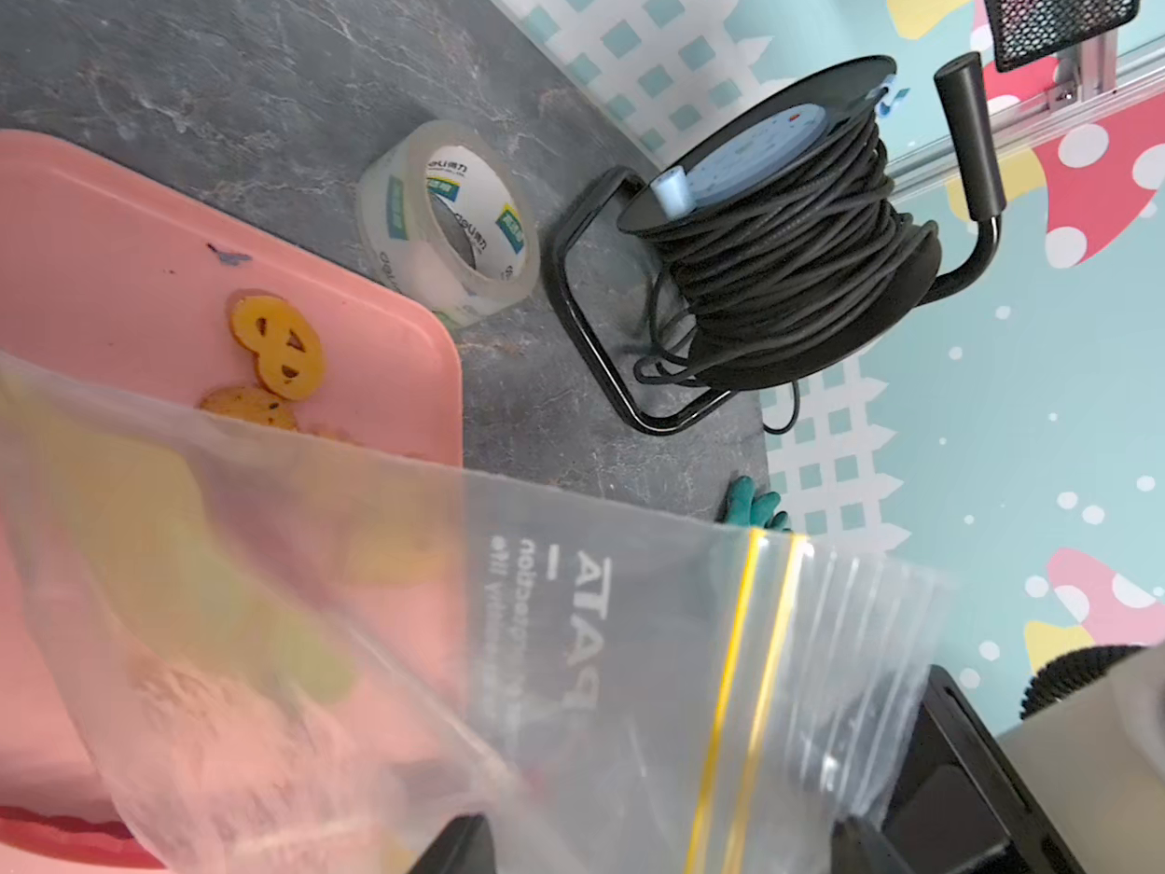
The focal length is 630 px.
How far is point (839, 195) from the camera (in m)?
0.430
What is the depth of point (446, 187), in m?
0.410
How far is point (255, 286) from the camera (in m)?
0.304
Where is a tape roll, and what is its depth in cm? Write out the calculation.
Location: (452, 186)
Opposite edges: (379, 265), (515, 187)
Apparent span = √((515 - 379)² + (265 - 187)²) = 157 px
Physical span ≈ 10.2 cm
Distance = focal length × physical span / apparent span = 630 × 10.2 / 157 = 40.9 cm
